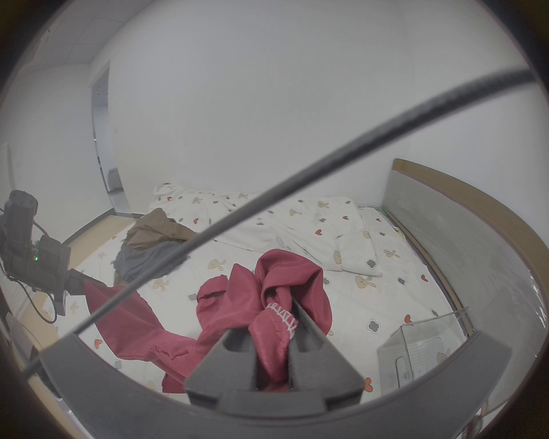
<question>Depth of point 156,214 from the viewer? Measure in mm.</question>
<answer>658</answer>
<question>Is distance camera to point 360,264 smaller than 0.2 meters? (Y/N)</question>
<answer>N</answer>
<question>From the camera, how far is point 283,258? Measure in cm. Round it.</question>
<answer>9</answer>
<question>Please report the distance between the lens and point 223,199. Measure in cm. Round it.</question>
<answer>107</answer>
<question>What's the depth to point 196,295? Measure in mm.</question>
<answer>463</answer>
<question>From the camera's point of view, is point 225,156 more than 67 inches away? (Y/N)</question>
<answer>N</answer>
